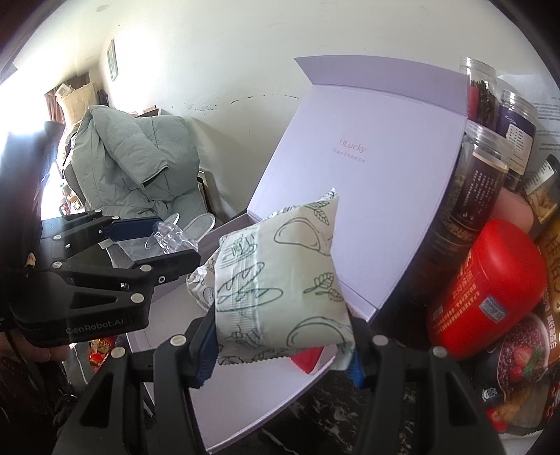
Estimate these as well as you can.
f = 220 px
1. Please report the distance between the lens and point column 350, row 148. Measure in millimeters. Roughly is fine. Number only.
214
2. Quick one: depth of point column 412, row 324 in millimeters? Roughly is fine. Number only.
220
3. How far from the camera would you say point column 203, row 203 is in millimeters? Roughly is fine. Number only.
814
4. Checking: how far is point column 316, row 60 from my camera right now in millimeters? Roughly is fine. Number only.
198
